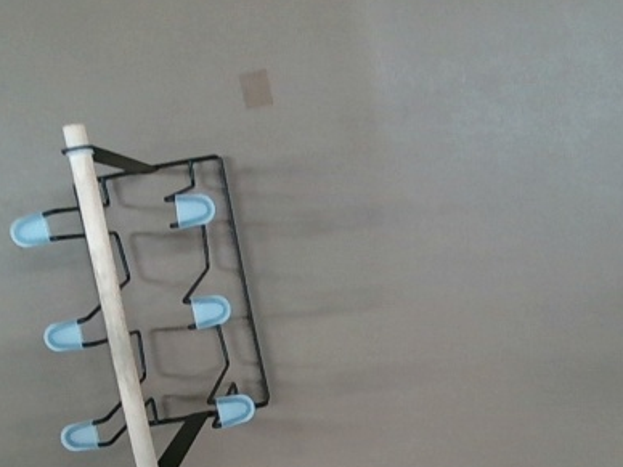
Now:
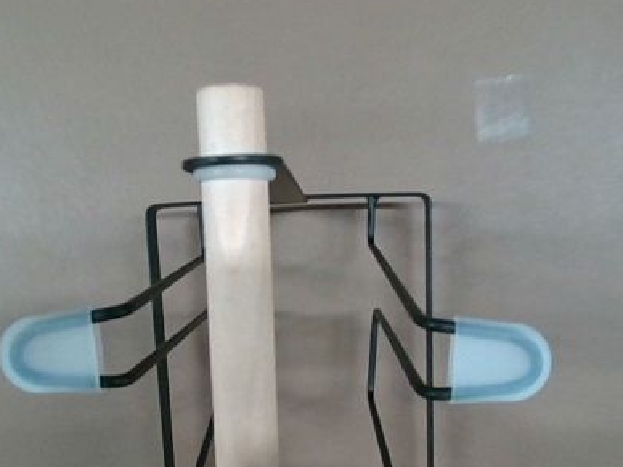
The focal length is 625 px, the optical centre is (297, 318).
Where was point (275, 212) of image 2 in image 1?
[137, 166]
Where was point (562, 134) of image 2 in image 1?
[294, 103]
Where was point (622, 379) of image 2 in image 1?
[347, 240]
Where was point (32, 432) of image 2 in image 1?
[13, 313]
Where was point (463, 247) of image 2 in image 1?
[247, 174]
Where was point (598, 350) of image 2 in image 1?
[331, 225]
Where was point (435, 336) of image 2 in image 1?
[238, 227]
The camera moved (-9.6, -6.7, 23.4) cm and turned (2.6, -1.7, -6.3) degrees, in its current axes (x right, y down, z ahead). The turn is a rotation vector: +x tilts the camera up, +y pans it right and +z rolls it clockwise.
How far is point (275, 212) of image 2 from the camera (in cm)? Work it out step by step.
Match in image 1: (137, 166)
Lens distortion: small
With the camera's turn undone = (137, 166) rotated by (-2.6, 1.7, 6.3) degrees = (174, 181)
Parallax in x = 174 - 275 = -101 px
Pixels from centre = 174 - 297 = -123 px
Depth = (focal length * move right - pixels from centre * move ahead) / parallax = (625 * (-9.6) - (-123) * 23.4) / (-101) = (-6000 - (-2878.2)) / (-101) = -3121.8 / (-101) = 30.9 cm
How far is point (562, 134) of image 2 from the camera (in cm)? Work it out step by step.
Match in image 1: (294, 103)
Lens distortion: small
With the camera's turn undone = (294, 103) rotated by (-2.6, 1.7, 6.3) degrees = (334, 136)
Parallax in x = 334 - 562 = -228 px
Pixels from centre = 334 - 297 = 37 px
Depth = (focal length * move right - pixels from centre * move ahead) / parallax = (625 * (-9.6) - 37 * 23.4) / (-228) = (-6000 - 865.8) / (-228) = -6865.8 / (-228) = 30.1 cm
